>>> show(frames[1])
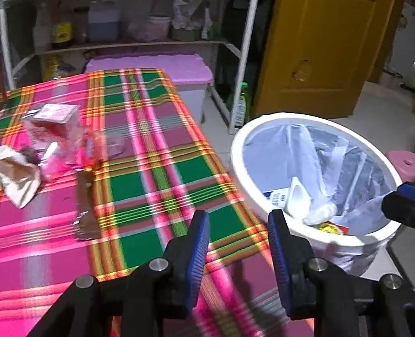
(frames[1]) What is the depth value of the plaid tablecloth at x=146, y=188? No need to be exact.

25 cm

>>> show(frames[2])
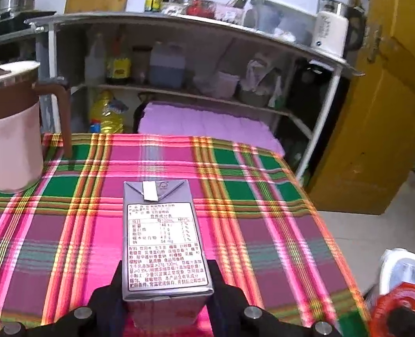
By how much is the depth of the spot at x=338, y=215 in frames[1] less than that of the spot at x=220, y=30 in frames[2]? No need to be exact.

32 cm

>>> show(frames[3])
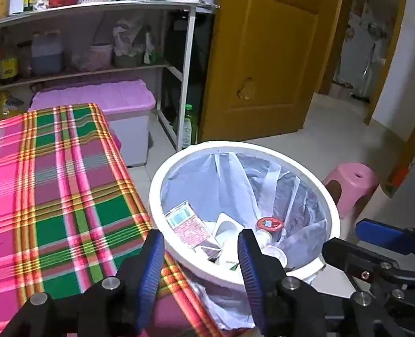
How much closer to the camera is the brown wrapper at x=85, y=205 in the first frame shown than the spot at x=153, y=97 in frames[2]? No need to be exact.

89 cm

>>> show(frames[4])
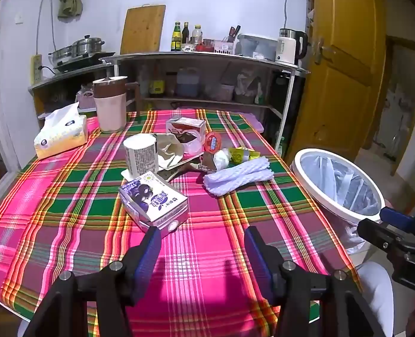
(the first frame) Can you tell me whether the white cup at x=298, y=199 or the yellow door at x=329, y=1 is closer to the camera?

The white cup

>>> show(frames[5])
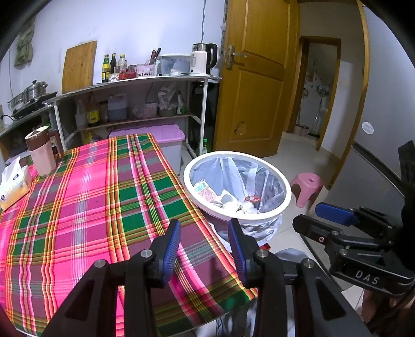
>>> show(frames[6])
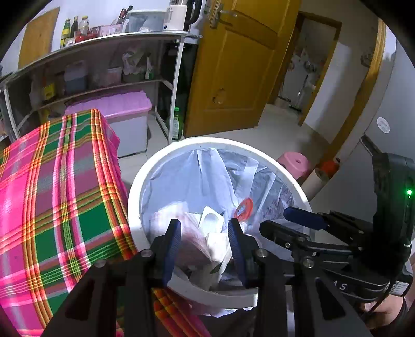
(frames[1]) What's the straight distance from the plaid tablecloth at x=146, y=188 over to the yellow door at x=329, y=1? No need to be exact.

121 cm

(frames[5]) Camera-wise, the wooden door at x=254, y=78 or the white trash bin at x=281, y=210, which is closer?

The white trash bin

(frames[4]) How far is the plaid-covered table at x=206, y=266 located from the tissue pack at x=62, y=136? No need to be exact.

39 cm

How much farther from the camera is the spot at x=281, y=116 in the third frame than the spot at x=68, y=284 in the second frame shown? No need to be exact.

134 cm

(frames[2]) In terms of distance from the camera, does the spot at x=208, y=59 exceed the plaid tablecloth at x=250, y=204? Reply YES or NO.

YES

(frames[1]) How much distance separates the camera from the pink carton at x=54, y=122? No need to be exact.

24 cm

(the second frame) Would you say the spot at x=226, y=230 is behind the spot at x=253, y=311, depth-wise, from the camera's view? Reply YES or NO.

YES

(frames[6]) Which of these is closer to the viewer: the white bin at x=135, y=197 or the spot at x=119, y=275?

The spot at x=119, y=275

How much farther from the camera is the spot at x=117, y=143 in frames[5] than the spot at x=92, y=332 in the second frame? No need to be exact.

40 cm

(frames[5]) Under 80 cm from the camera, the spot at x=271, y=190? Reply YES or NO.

YES

